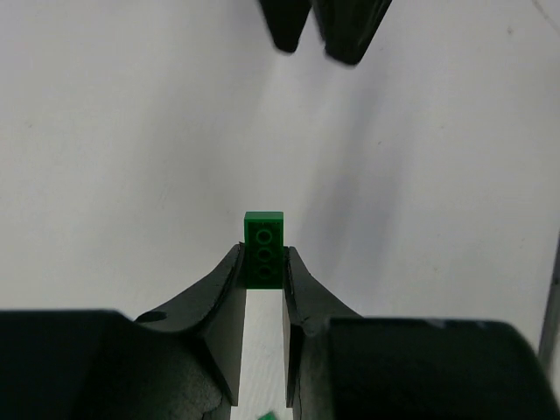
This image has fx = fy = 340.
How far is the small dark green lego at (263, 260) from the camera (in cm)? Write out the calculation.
Real span ≈ 3.1 cm
Edges: (263, 212), (263, 288)
Span in the image = 288 - 212 = 76 px
Distance from the camera = focal length × real span / span in the image = 340 × 3.1 / 76 = 13.9 cm
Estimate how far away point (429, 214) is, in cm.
33.8
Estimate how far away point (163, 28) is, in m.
0.370
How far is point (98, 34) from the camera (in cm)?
37.0
